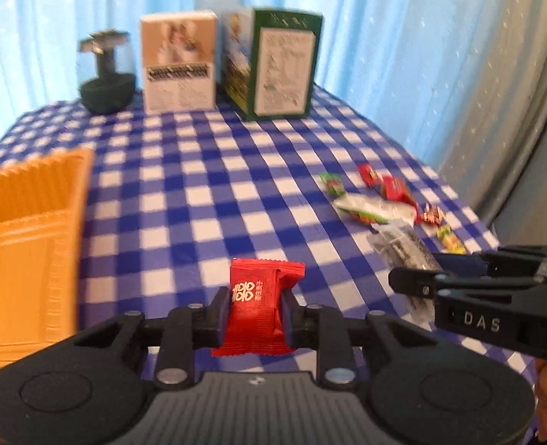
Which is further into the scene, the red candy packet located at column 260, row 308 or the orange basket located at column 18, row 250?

orange basket

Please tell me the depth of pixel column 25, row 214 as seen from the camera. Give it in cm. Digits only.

25.6

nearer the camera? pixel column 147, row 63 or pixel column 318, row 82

pixel column 147, row 63

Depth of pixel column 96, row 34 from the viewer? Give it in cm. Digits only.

38.0

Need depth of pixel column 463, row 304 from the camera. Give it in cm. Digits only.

11.1

